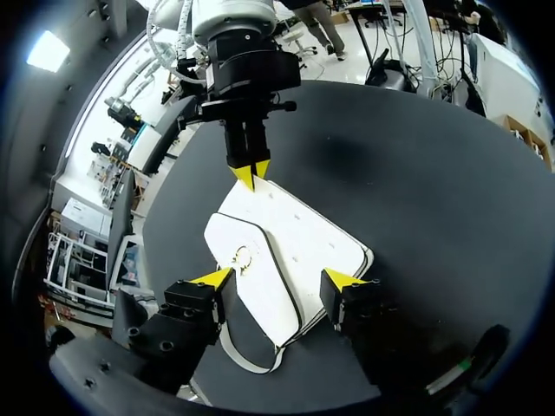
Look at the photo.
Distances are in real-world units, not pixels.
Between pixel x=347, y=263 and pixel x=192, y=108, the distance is 1.469 m.
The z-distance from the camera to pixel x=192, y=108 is 1.156 m.
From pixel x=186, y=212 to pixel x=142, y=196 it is 4.799 m.
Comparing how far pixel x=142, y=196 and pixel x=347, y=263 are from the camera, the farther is pixel x=142, y=196.
